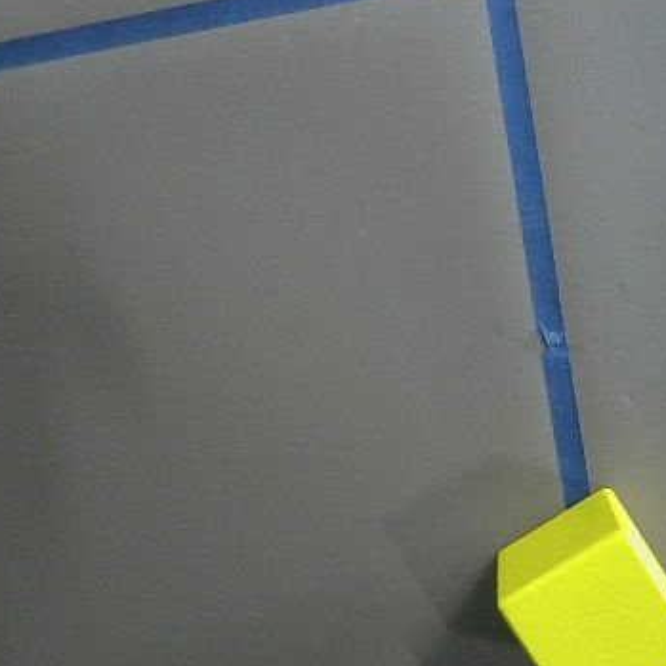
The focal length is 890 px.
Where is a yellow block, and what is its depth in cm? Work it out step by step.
Location: (590, 603)
Opposite edges: (527, 649), (660, 566)
Span in the image = sqrt((660 - 527)**2 + (649 - 566)**2) = 157 px
Actual span ~ 4.9 cm
Depth = focal length * actual span / span in the image = 890 * 4.9 / 157 = 27.8 cm
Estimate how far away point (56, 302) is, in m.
0.327
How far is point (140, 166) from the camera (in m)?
0.319
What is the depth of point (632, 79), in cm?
30.5
